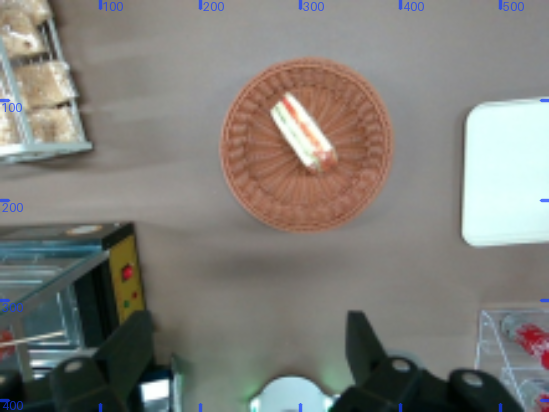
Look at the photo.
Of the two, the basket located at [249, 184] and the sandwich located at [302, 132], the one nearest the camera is the sandwich.
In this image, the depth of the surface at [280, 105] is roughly 563mm.
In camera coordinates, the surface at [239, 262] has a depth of 673mm.
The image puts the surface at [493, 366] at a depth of 700mm.
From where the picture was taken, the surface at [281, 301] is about 689mm away.
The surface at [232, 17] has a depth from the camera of 574mm.
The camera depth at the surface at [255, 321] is 701mm.
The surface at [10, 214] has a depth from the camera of 670mm.
